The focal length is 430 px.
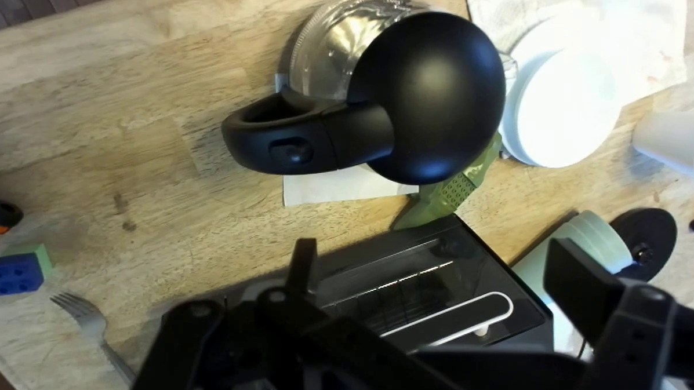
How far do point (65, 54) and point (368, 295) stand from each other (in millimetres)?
357

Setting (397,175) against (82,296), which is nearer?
(397,175)

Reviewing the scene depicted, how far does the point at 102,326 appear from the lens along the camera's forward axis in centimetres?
48.5

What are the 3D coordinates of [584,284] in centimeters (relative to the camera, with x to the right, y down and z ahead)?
(7.4, 2.8, 13.1)

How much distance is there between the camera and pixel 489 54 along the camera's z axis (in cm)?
28.6

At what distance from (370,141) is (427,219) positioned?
26.6 cm

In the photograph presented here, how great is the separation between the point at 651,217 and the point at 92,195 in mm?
740

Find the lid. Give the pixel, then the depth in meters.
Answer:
(432, 97), 0.274 meters

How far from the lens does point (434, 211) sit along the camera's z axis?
0.52m

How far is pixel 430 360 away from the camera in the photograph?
92 mm

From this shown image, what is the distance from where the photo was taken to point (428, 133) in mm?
283

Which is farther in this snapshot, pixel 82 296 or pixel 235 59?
pixel 82 296

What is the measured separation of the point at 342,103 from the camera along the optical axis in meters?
0.28

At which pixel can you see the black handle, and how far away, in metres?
(286, 138), 0.279 metres

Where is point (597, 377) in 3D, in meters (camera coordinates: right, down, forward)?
(0.045, 0.033, 0.075)

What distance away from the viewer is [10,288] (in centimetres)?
40.5

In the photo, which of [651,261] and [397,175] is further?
[651,261]

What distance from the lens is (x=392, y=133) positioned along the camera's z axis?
0.28 meters

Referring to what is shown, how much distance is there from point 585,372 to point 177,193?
0.44 m
